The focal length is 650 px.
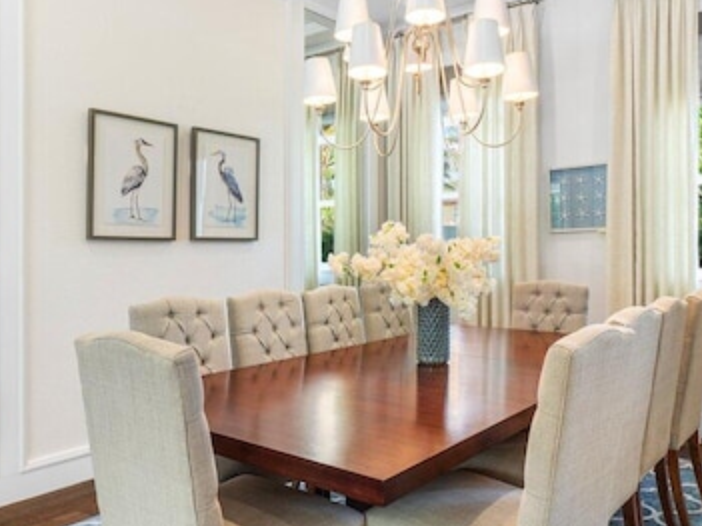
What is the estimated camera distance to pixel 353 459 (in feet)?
4.74

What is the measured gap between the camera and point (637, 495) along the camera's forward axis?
2.16m

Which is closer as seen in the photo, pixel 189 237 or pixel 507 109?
pixel 189 237

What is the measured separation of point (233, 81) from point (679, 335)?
3006 millimetres

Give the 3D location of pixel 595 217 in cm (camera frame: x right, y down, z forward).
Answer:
(165, -31, 443)

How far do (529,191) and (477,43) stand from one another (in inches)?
88.6

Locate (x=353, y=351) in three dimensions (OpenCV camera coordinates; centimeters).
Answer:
(1, 40, 292)

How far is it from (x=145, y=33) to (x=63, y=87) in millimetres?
635

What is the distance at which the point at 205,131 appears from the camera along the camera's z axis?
12.9 feet

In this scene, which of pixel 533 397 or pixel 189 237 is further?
pixel 189 237

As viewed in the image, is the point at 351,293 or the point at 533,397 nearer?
the point at 533,397

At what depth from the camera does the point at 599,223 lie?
4.41 meters

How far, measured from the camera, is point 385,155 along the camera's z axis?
539cm

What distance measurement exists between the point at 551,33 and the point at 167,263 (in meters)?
3.09

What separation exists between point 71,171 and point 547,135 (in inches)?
125

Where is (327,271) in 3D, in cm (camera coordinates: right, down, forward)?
(-22, 7, 580)

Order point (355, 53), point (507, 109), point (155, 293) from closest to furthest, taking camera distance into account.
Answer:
point (355, 53) < point (155, 293) < point (507, 109)

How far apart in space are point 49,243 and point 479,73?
2.20 m

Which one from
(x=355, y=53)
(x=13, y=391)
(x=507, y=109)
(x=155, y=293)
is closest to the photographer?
(x=355, y=53)

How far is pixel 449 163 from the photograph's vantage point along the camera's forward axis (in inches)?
204

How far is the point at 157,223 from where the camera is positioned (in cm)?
368

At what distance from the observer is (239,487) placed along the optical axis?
1890 millimetres

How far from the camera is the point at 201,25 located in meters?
3.93
